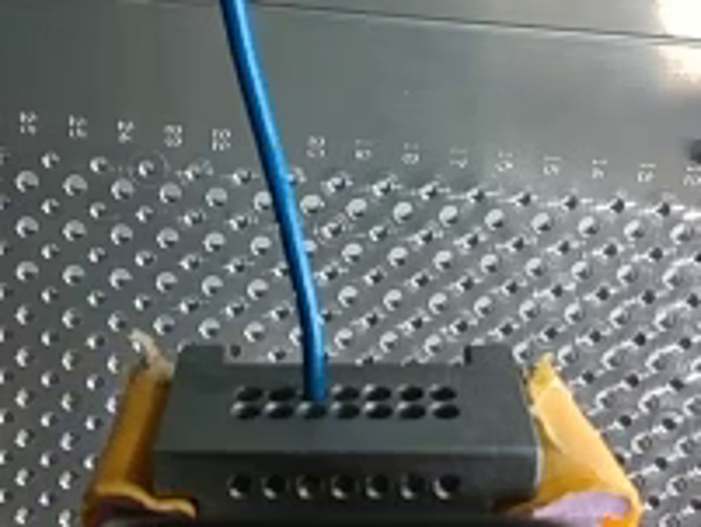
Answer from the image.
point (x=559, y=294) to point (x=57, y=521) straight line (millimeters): 254
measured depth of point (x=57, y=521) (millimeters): 491
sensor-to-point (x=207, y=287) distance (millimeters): 459
